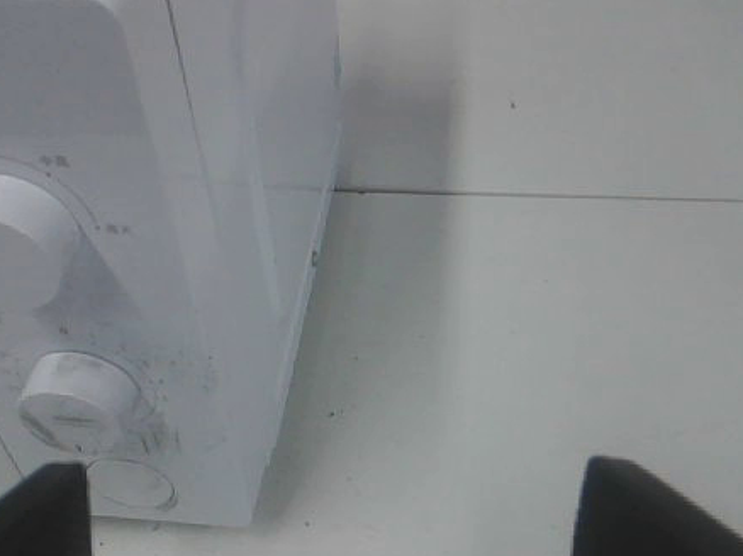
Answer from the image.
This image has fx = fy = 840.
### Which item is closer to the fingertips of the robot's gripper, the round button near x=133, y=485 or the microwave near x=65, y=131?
the microwave

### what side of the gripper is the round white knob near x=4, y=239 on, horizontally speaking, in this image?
left

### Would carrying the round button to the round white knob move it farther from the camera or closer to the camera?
closer

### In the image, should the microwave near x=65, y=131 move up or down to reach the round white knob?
down

